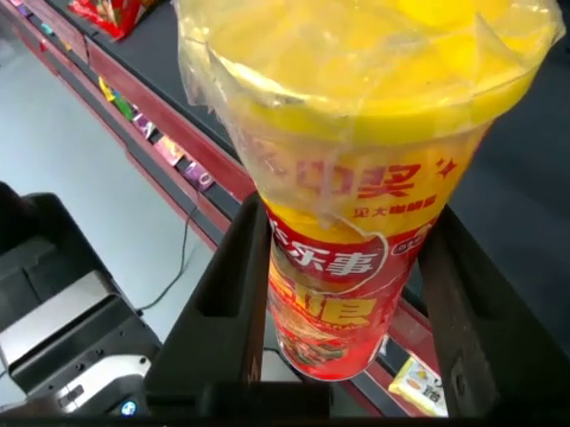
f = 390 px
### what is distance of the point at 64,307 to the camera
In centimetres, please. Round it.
51

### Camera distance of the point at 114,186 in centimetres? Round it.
168

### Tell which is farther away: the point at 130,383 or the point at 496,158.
point at 130,383

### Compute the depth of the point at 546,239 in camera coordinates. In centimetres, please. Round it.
28

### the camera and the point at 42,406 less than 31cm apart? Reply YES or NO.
NO

